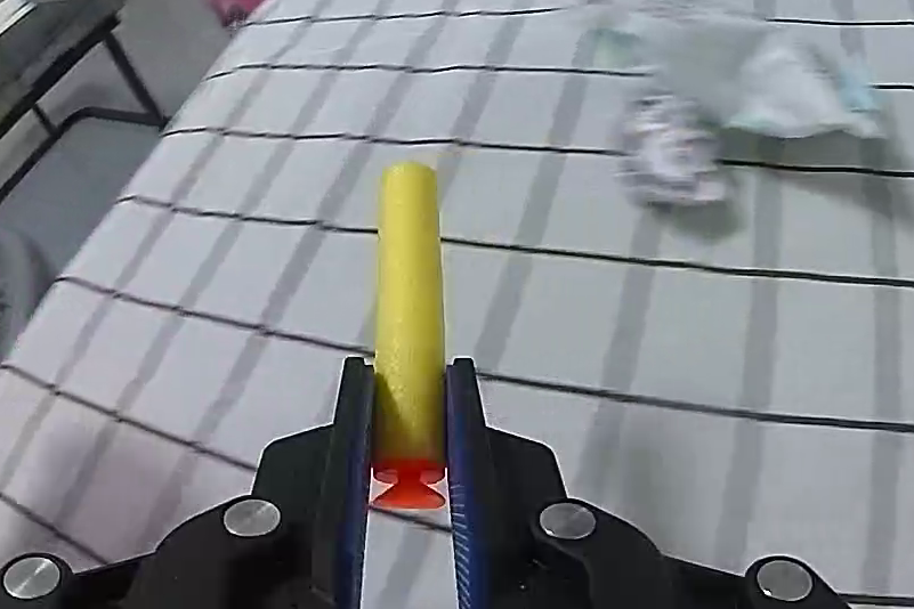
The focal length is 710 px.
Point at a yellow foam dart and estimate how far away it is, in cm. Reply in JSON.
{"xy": [407, 291], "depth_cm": 12.7}
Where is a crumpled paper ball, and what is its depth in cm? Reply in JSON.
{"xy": [668, 157], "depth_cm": 20.6}
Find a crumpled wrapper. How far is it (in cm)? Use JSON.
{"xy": [754, 78], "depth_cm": 19.8}
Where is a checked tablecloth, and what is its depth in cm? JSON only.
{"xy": [743, 471], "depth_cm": 15.3}
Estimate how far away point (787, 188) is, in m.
0.205
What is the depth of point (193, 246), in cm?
26.8
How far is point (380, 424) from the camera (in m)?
0.111
